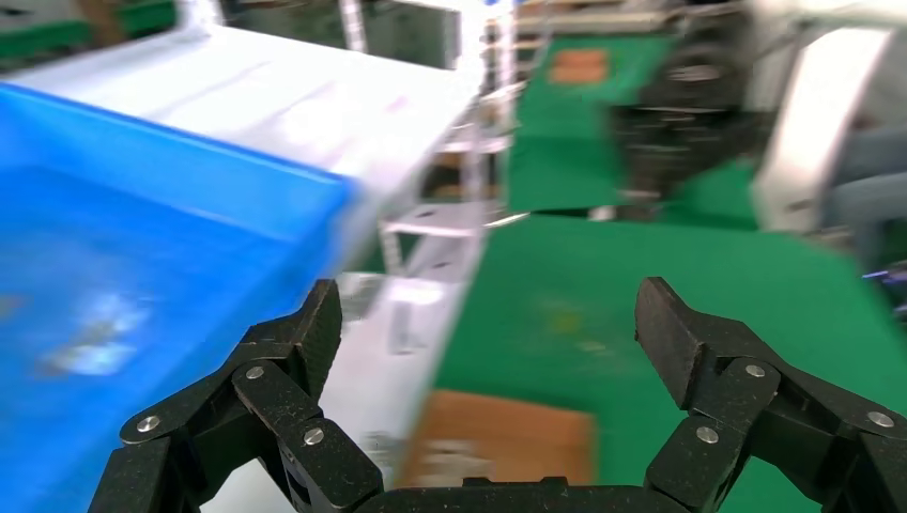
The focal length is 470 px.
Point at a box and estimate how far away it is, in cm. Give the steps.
Position in the image: (515, 438)
Opposite edges: (412, 439), (593, 435)
Apparent span = √((593 − 412)² + (439 − 435)²) = 181 px
True span ≈ 20.3 cm
Distance = focal length × true span ÷ apparent span = 470 × 20.3 ÷ 181 = 52.7 cm
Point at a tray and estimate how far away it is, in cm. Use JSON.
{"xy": [128, 310], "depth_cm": 33.3}
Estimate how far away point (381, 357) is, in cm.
67.2
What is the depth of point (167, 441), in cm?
8.9
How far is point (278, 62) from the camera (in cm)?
69.2
